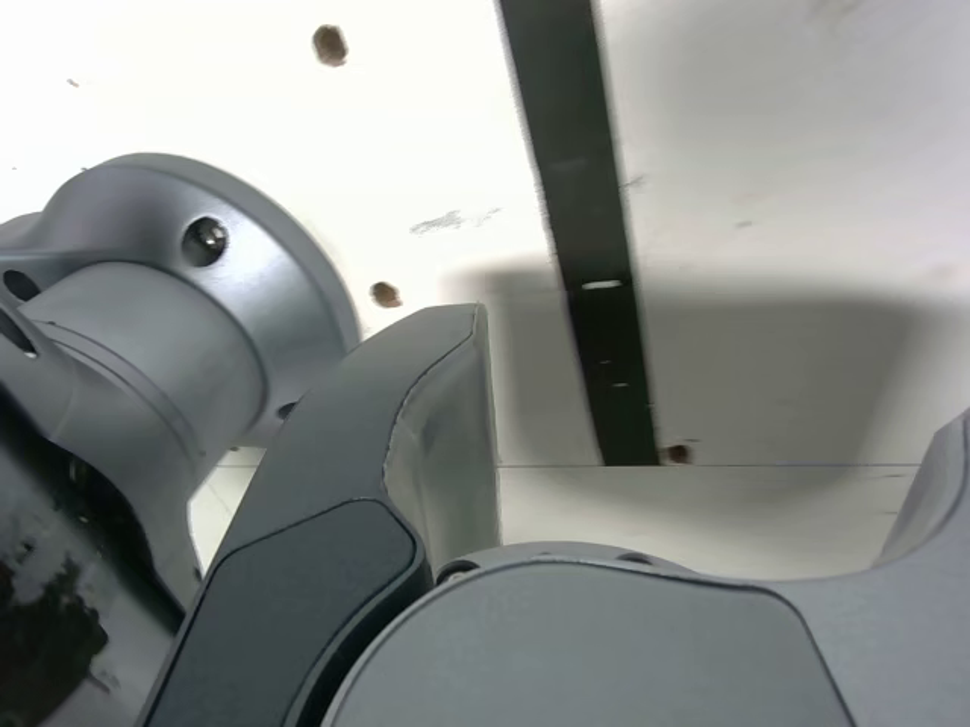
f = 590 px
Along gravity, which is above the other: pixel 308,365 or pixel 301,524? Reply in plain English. The one that's higher is pixel 301,524.
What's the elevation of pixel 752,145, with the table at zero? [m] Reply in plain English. Relative to the table, the height of pixel 752,145 is 0.000 m.
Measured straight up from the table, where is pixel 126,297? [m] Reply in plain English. Relative to the table, the height of pixel 126,297 is 0.037 m.
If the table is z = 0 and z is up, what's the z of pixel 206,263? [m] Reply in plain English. Relative to the table, the height of pixel 206,263 is 0.019 m.
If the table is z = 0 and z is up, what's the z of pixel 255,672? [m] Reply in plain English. Measured up from the table, pixel 255,672 is at 0.119 m.
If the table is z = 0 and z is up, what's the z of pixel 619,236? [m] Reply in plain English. Relative to the table, the height of pixel 619,236 is 0.000 m.
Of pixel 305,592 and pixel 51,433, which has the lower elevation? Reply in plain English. Of pixel 305,592 and pixel 51,433, pixel 51,433 is lower.
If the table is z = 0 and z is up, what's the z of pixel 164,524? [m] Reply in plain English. Relative to the table, the height of pixel 164,524 is 0.074 m.
